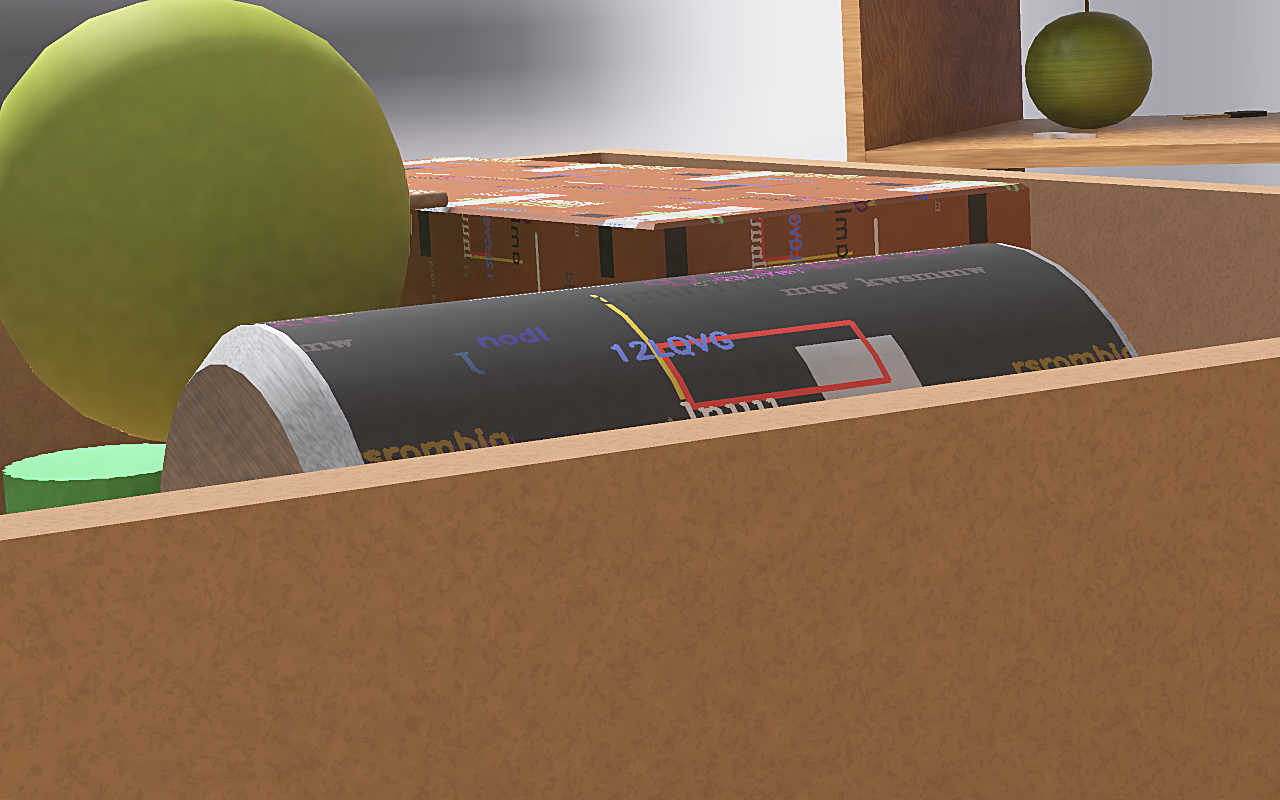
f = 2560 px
Input: Which is more close to camera, point 285,183 or point 102,580? Return JSON.
Output: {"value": "point 102,580"}
Input: Point 16,354 and point 285,183: distance, in meters? Return JSON.
Output: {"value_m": 0.207}
Input: Relative to the camera, is point 16,354 farther off than point 1239,712? Return JSON.
Output: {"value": true}
Input: Where along the depth axis is point 262,23, counting from the camera, in meters? Return JSON.
Output: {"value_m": 0.384}
Input: How long would a straight line from point 1239,712 to point 670,607 be, in meters? Return JSON.
Output: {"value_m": 0.063}
